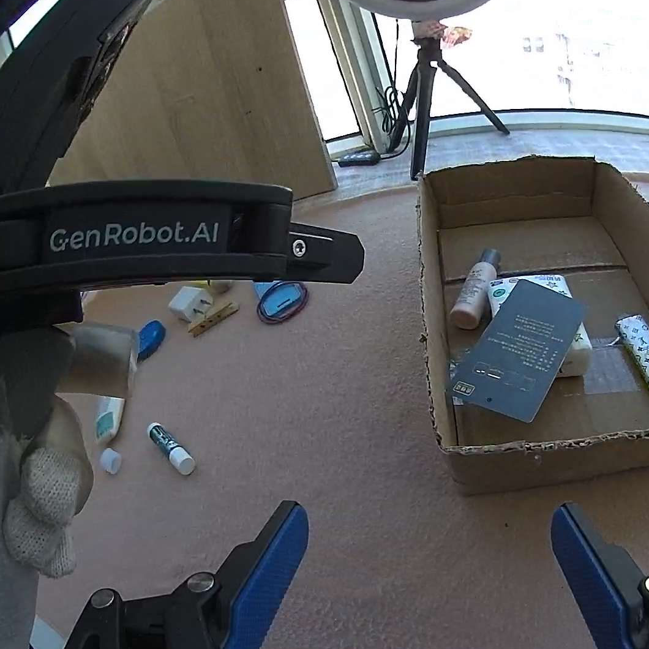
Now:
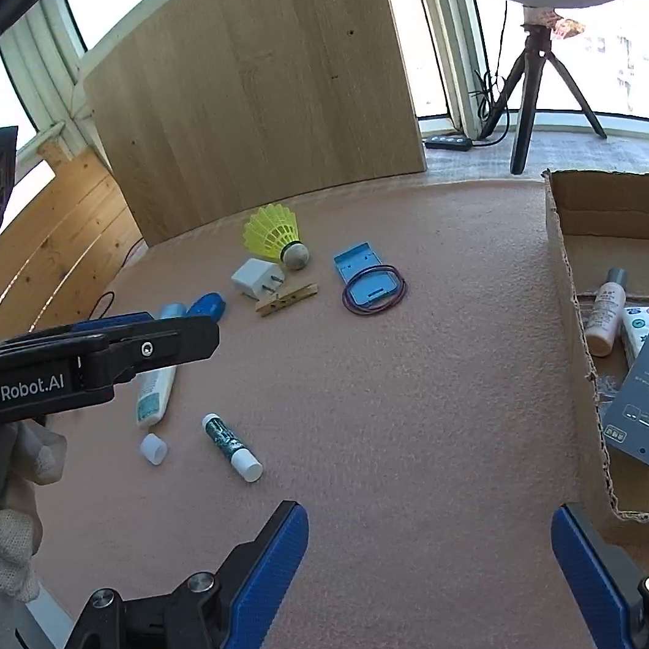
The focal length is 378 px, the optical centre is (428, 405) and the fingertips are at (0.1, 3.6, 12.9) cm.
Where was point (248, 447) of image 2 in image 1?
[183, 446]
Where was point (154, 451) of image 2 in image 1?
[111, 462]
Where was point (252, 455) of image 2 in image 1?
[186, 452]
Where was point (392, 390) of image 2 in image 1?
[293, 383]
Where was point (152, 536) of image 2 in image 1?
[113, 536]
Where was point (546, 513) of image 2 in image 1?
[421, 472]
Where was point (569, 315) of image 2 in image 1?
[429, 296]
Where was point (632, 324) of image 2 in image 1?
[493, 295]
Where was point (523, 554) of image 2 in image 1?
[402, 509]
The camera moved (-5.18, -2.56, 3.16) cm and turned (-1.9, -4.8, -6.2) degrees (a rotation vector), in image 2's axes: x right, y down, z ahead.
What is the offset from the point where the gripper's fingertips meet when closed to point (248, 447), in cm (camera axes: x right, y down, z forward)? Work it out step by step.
Same point in image 1: (183, 446)
Lens distortion: large, but it has little effect on this depth
With the camera's turn undone = (183, 446) rotated by (1.9, 4.8, 6.2) degrees = (224, 408)
Parallax in y = 408 - 447 = -39 px
Pixels from centre = 408 - 405 = 3 px
Depth = (focal length * move down - pixels from centre * move ahead) / parallax = (378 * (-2.56) - 3 * 3.16) / (-39) = (-967.68 - 9.48) / (-39) = -977.16 / (-39) = 25.1 cm
Right of the camera: about -13.0 cm
Down from the camera: about 3.0 cm
Offset = (right, down, depth) - fingertips = (-13.0, 3.0, 25.1) - (0.1, 3.6, 12.9) = (-13.1, -0.6, 12.2) cm
Would closing now pinch that exact spot? no
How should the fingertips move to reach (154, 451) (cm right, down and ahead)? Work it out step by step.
Same point in image 1: (111, 462)
Lens distortion: too large to triangulate
Depth by eye: about 25.5 cm
Right of the camera: about -23.0 cm
Down from the camera: about 3.9 cm
Offset = (right, down, depth) - fingertips = (-23.0, 3.9, 25.5) - (0.1, 3.6, 12.9) = (-23.1, 0.3, 12.6) cm
Would closing now pinch that exact spot? no
